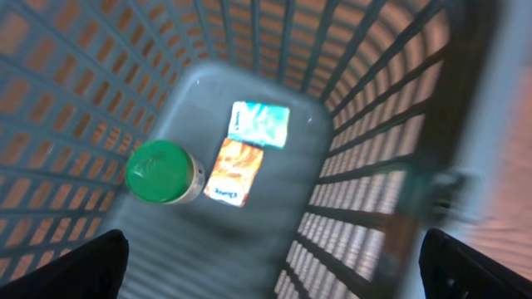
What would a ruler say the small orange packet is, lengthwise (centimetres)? ~7.9 cm
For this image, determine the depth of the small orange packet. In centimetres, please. ~34.4 cm
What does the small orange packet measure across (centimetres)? ~5.1 cm
